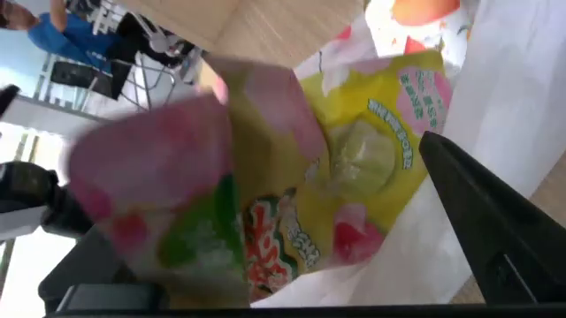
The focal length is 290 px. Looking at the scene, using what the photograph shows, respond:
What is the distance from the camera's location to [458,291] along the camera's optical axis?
167 millimetres

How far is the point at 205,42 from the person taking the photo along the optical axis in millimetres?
537

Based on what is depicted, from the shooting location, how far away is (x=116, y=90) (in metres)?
2.369

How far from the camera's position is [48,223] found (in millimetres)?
423

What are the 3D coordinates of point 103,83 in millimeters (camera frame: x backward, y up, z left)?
(-2319, 604, 1443)

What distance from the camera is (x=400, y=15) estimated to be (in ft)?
0.615

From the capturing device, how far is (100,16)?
1.878 metres

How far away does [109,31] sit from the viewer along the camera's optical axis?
2003 millimetres

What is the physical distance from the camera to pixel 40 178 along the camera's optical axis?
41.1 centimetres

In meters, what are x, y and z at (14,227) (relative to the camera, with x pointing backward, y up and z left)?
(-0.387, -0.094, 0.361)

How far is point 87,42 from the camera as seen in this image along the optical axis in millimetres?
1967
